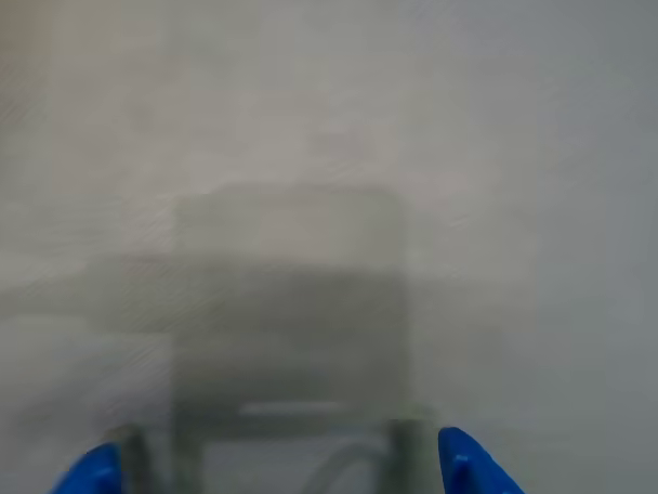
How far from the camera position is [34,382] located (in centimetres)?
9.3

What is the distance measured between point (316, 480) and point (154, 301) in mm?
64

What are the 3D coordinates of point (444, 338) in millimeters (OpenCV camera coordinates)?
(33, 26, 107)

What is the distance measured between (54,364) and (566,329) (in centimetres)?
14.1

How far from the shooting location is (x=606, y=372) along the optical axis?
11.2 centimetres

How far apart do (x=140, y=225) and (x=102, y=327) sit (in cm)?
2.8

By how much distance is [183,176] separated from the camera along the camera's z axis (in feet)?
0.333

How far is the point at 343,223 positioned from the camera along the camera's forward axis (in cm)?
10.6

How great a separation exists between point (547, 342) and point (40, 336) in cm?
13.8

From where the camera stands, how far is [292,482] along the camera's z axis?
9.9cm

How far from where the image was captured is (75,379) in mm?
94

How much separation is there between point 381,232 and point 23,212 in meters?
0.094

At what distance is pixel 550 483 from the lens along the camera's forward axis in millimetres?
108

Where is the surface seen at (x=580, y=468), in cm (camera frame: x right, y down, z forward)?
(7.4, 6.5, 10.9)

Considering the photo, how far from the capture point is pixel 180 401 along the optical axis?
9.7cm

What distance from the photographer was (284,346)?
0.333 ft

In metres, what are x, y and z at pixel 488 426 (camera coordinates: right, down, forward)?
(0.045, 0.051, 0.107)
